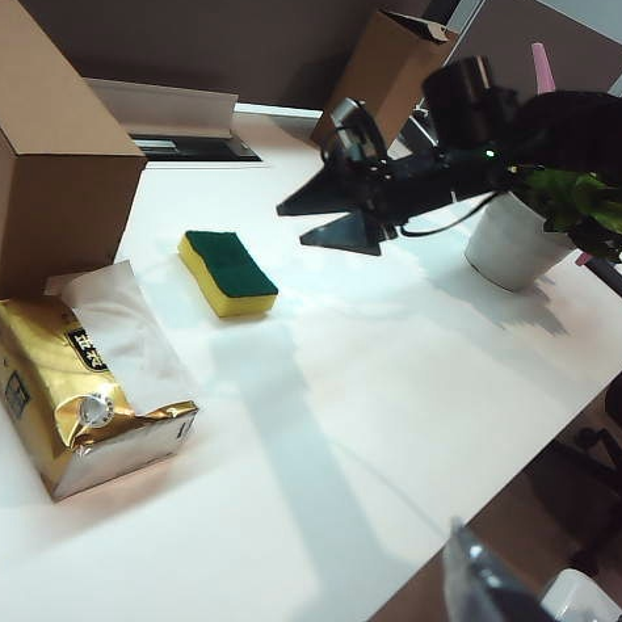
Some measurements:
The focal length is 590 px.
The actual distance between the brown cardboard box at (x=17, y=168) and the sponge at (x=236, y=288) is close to 27.7 cm.
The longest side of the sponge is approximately 10.9 cm.
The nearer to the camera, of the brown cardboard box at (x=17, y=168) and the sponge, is the brown cardboard box.
